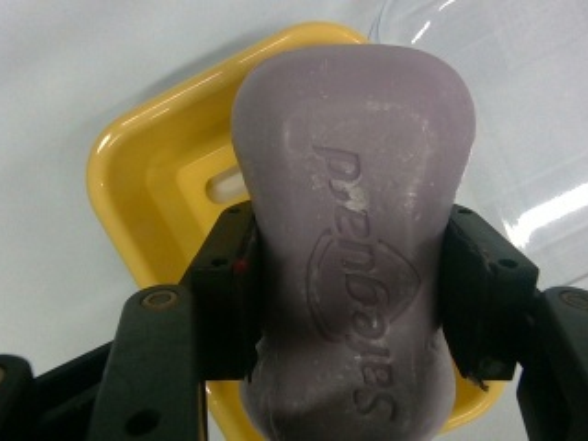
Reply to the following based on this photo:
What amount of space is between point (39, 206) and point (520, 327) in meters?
0.17

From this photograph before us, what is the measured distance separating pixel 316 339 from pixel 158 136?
3.13 inches

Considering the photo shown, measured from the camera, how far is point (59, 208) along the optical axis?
156 mm

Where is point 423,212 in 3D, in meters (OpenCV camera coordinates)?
(0.023, -0.001, 0.070)

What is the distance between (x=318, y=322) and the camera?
0.237 ft

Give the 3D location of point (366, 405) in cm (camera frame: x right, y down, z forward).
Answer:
(1.3, 3.3, 7.0)

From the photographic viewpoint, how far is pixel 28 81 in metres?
0.15

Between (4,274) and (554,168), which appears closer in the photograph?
(554,168)

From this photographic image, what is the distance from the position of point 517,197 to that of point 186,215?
12.1 centimetres

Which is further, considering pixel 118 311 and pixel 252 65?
pixel 118 311

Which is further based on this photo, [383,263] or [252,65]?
[252,65]

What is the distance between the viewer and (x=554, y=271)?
14.9 cm

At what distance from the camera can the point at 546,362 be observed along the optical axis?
6.3 centimetres

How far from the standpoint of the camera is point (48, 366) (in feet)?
0.56

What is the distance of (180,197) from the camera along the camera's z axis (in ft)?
0.46

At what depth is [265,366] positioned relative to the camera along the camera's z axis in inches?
3.17

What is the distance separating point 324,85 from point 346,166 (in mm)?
16

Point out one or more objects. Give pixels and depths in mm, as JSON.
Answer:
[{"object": "yellow dish", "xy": [147, 173], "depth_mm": 132}, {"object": "purple soap bar", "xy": [351, 239], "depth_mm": 70}]
